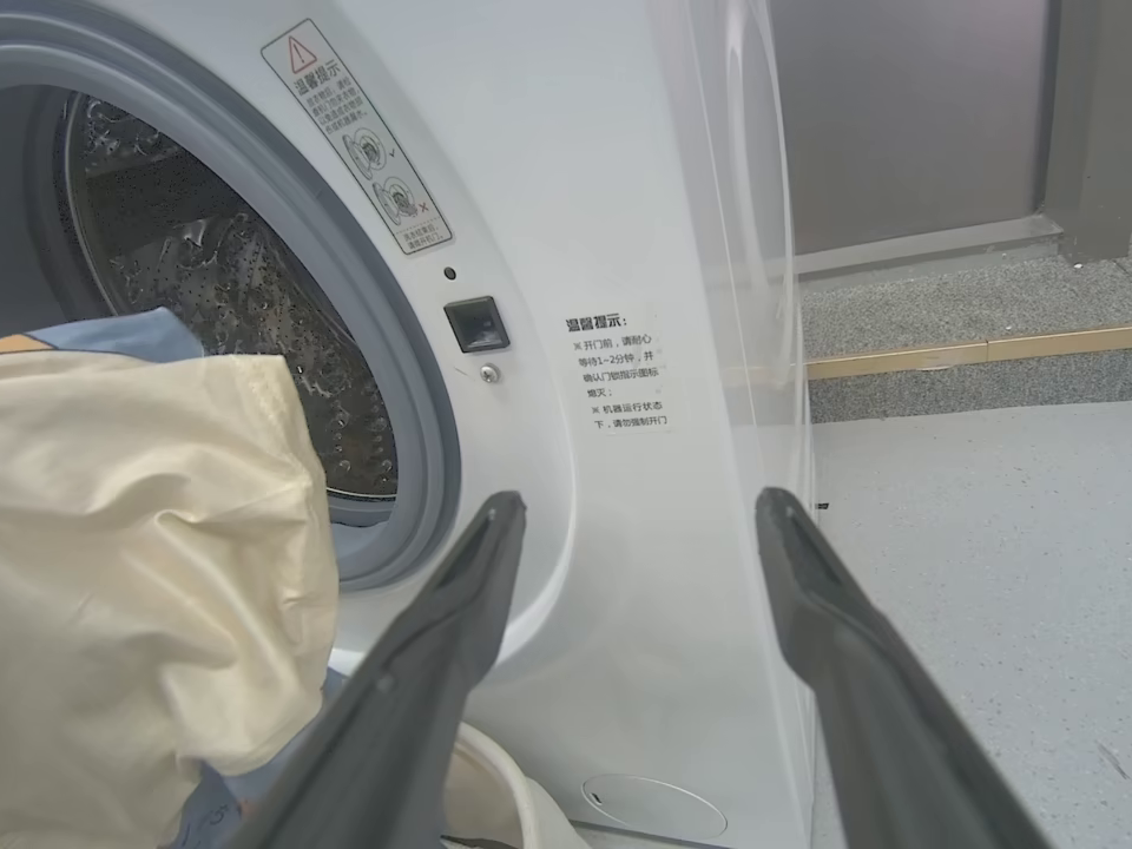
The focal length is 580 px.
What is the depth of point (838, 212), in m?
1.09
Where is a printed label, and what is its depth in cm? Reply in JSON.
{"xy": [625, 390], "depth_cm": 22.1}
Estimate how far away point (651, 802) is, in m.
0.42
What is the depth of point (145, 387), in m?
0.20
